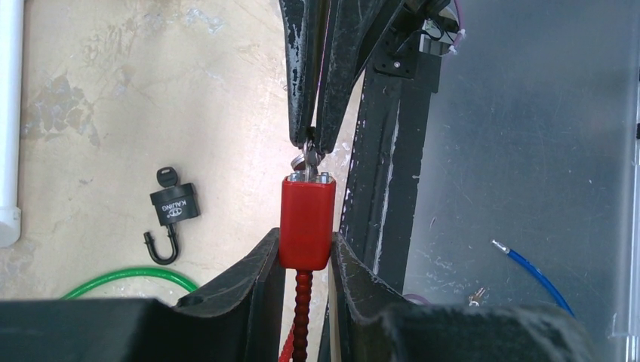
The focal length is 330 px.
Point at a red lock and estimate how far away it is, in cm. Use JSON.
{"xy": [307, 196], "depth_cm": 10.9}
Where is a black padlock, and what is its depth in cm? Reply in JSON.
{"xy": [174, 203], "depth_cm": 43.8}
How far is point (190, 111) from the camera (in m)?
0.481
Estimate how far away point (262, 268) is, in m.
0.098
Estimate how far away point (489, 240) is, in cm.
51.6
